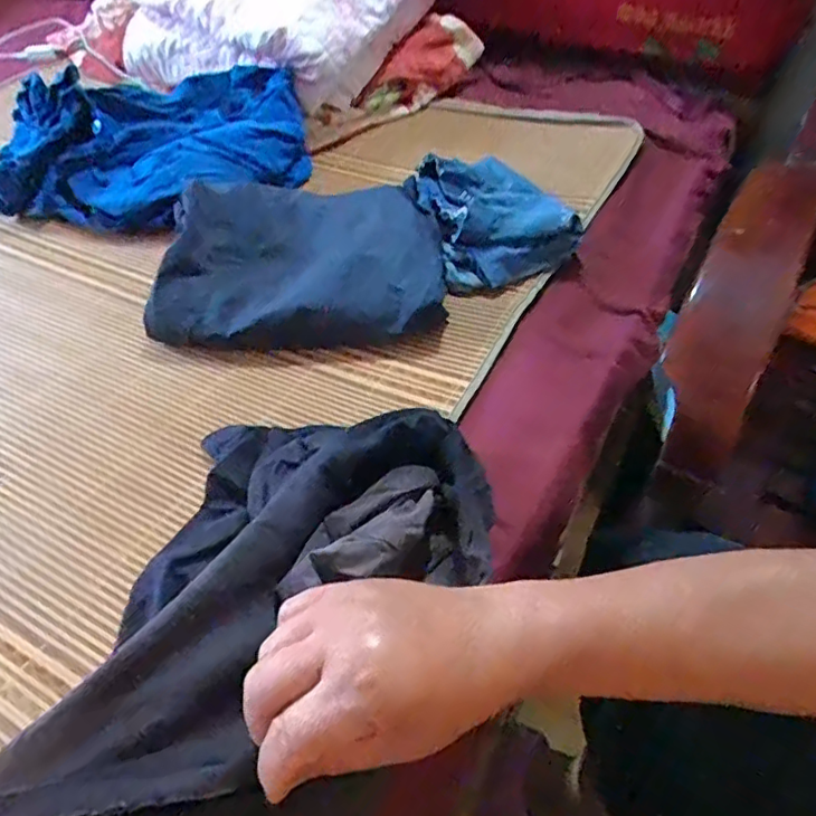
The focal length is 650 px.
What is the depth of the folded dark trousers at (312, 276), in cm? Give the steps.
Endpoints: (153, 280), (447, 288)
Real span ≈ 31.6 cm
Span in the image = √((447 − 153)² + (288 − 280)²) = 294 px
Depth = focal length × real span ÷ span in the image = 650 × 31.6 ÷ 294 = 69.9 cm
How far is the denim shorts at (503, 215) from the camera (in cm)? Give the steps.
Endpoints: (416, 207), (571, 208)
Real span ≈ 17.4 cm
Span in the image = √((571 − 416)² + (208 − 207)²) = 155 px
Depth = focal length × real span ÷ span in the image = 650 × 17.4 ÷ 155 = 73.0 cm
